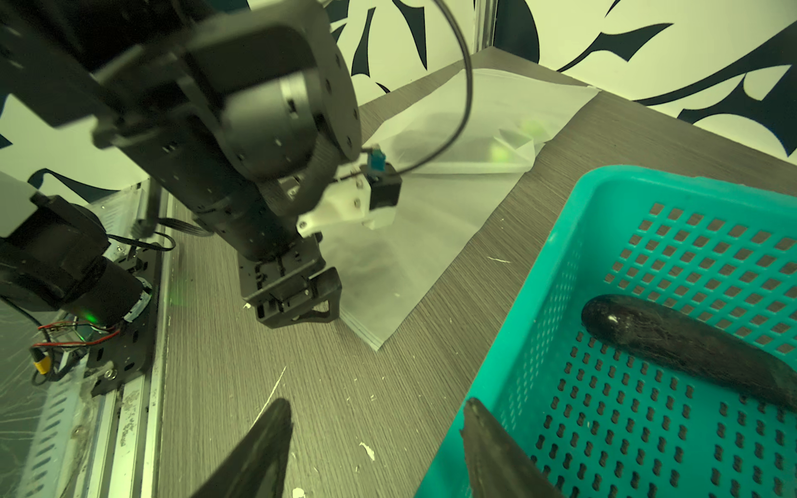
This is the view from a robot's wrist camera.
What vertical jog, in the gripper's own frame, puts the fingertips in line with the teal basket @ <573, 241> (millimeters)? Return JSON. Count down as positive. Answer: {"down_mm": -8}
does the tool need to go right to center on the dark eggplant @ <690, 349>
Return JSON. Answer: {"value": true}
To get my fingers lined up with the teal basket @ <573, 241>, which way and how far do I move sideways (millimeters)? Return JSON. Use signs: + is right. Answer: {"right_mm": 129}
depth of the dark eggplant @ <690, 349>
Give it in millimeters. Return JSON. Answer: {"value_mm": 189}
